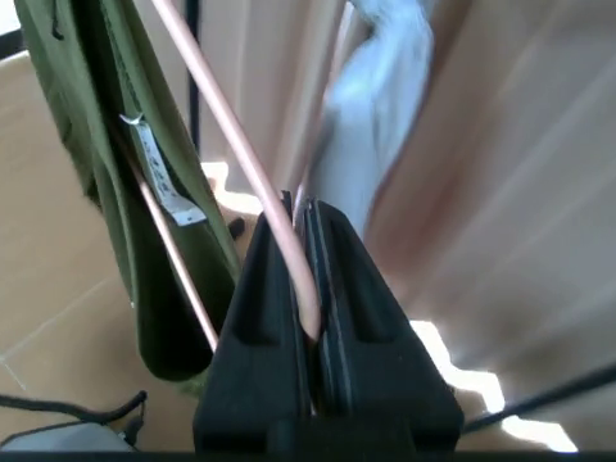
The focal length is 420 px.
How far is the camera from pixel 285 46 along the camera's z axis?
2.550 feet

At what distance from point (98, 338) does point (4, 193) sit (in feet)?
1.85

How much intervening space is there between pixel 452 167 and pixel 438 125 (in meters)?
0.09

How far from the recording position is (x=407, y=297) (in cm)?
113.4

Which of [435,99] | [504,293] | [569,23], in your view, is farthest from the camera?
[504,293]

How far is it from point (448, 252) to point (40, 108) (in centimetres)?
138.5

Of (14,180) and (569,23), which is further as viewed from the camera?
(14,180)

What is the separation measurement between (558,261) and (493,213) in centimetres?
13.9

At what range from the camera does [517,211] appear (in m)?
0.75

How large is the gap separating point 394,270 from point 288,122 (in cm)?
45.9

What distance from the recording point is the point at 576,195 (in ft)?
2.21

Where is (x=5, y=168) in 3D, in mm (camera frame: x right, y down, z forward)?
(-942, -195, 1207)

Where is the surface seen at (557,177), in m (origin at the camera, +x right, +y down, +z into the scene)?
(0.380, -0.081, 0.669)

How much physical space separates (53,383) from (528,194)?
3.554ft

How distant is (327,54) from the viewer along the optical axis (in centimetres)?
74.5

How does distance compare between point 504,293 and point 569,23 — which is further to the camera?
point 504,293

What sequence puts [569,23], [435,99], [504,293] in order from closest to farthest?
1. [569,23]
2. [435,99]
3. [504,293]

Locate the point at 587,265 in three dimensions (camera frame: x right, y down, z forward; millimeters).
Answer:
(475, 58, 750)

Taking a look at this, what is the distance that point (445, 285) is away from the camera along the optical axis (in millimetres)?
1010

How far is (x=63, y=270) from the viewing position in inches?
42.66

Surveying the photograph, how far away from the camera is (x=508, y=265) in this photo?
85.4 cm

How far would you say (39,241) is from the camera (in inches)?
43.77

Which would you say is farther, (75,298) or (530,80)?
(75,298)
